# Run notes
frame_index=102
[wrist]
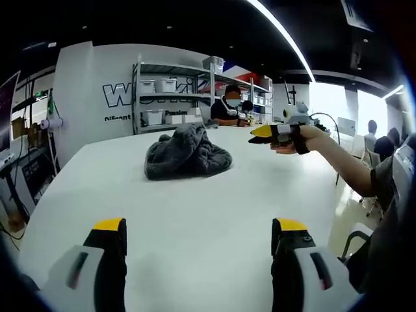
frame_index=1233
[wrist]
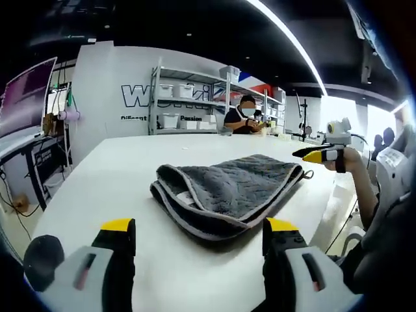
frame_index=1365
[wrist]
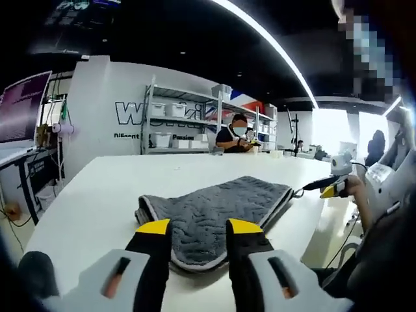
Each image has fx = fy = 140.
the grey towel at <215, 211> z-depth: 0.2 metres
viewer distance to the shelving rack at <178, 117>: 2.3 metres
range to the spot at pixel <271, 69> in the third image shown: 2.7 metres
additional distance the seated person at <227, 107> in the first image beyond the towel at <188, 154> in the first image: 1.4 metres
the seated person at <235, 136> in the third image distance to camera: 1.8 metres
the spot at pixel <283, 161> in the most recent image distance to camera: 1.2 metres
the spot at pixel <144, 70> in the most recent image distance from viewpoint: 2.3 metres
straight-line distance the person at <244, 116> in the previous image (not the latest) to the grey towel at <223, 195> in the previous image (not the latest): 1.8 metres
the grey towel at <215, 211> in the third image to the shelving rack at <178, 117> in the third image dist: 2.2 metres
